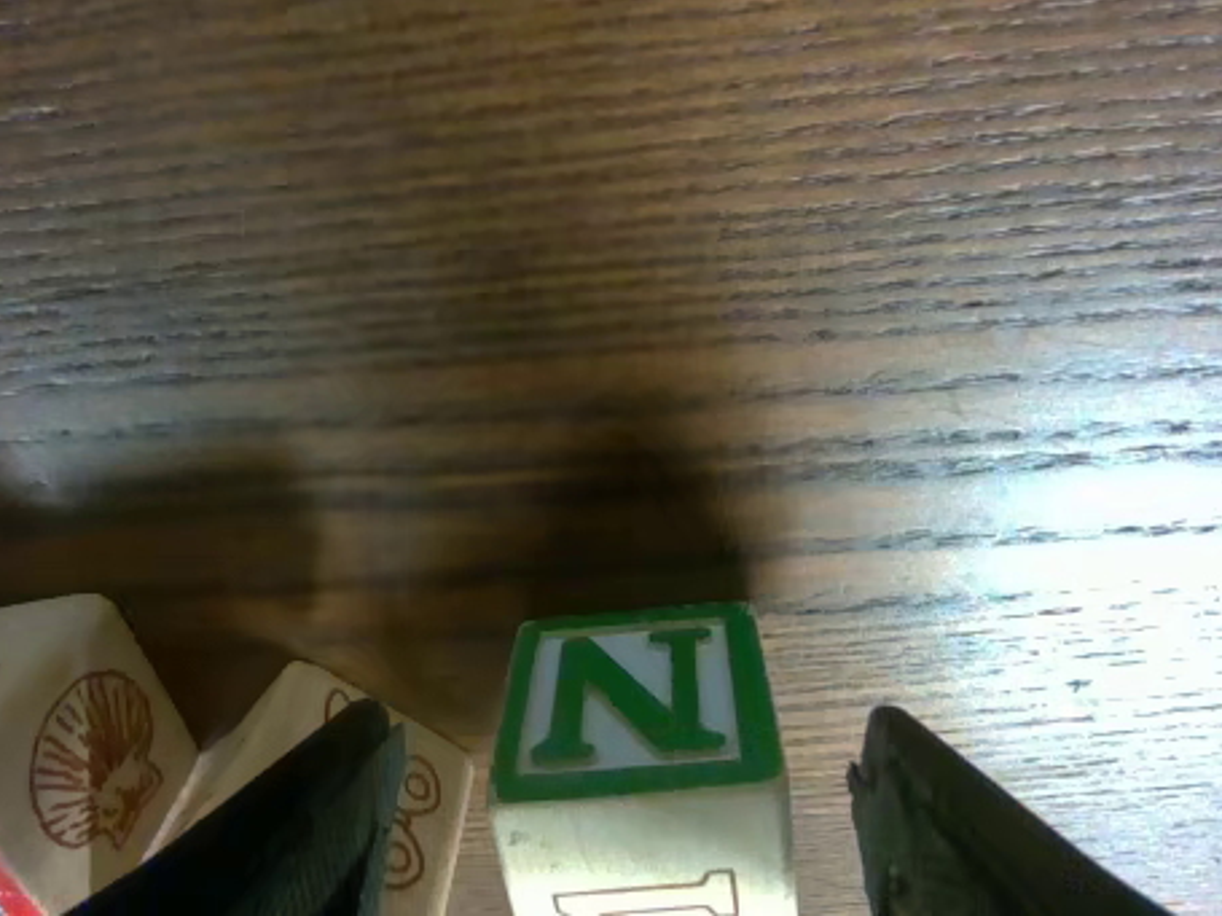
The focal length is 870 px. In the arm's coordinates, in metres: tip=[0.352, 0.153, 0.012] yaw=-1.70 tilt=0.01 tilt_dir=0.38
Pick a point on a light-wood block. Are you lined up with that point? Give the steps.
Light-wood block: at (640, 769)
Going straight down, the gripper lands at: (621, 749)
Error right in the picture: about 0.002 m
Error up in the picture: about 0.006 m (as if seen from straight overhead; perspective puts the point's pixel below the landing spot)
Picture right, in the arm's axes = (cos(yaw), sin(yaw)) = (cos(-1.70), sin(-1.70)) = (-0.129, -0.992)
Picture up, in the arm's axes = (-sin(yaw), cos(yaw)) = (0.992, -0.129)
Move = error right * picture right + error up * picture up = 0.002 * (-0.129, -0.992) + 0.006 * (0.992, -0.129) = (0.006, -0.003) m
Target = tip + move = (0.352, 0.153) + (0.006, -0.003) = (0.358, 0.150) m
Length of the move = sqrt(0.006^2 + (-0.003)^2) = 0.007 m
Lined up (within 0.02 m)? 0.007 < 0.02, so yes
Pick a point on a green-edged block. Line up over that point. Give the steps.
Green-edged block: at (640, 705)
Going straight down, the gripper lands at: (621, 749)
Error right in the picture: about 0.002 m
Error up in the picture: about 0.007 m
Picture right, in the arm's axes = (cos(yaw), sin(yaw)) = (cos(-1.70), sin(-1.70)) = (-0.129, -0.992)
Picture up, in the arm's axes = (-sin(yaw), cos(yaw)) = (0.992, -0.129)
Move = error right * picture right + error up * picture up = 0.002 * (-0.129, -0.992) + 0.007 * (0.992, -0.129) = (0.007, -0.003) m
Target = tip + move = (0.352, 0.153) + (0.007, -0.003) = (0.359, 0.150) m
Length of the move = sqrt(0.007^2 + (-0.003)^2) = 0.008 m
Lined up already (within 0.02 m)? 0.008 < 0.02, so yes
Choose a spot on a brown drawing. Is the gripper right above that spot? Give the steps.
Brown drawing: at (98, 777)
Going straight down, the gripper lands at: (621, 749)
Error right in the picture: about -0.061 m
Error up in the picture: about -0.007 m
Picture right, in the arm's axes = (cos(yaw), sin(yaw)) = (cos(-1.70), sin(-1.70)) = (-0.129, -0.992)
Picture up, in the arm's axes = (-sin(yaw), cos(yaw)) = (0.992, -0.129)
Move = error right * picture right + error up * picture up = -0.061 * (-0.129, -0.992) + (-0.007) * (0.992, -0.129) = (0.001, 0.061) m
Target = tip + move = (0.352, 0.153) + (0.001, 0.061) = (0.353, 0.214) m
Length of the move = sqrt(0.001^2 + 0.061^2) = 0.061 m
Lined up (within 0.02 m)? 0.061 >= 0.02, so no
